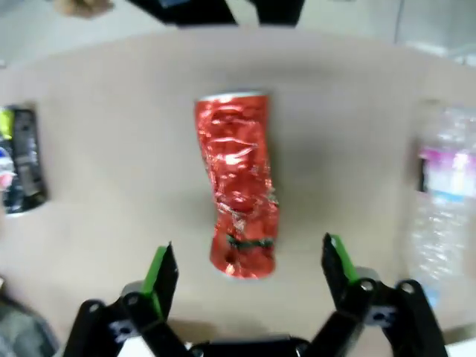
The longest measurement of the red can at (238, 197) is around 11.0 cm.
A grasp on the red can at (238, 197) requires a jaw opening of about 3.6 cm.
Between the dark can at (18, 160) and the red can at (238, 197), the greater distance from the camera belongs to the dark can.
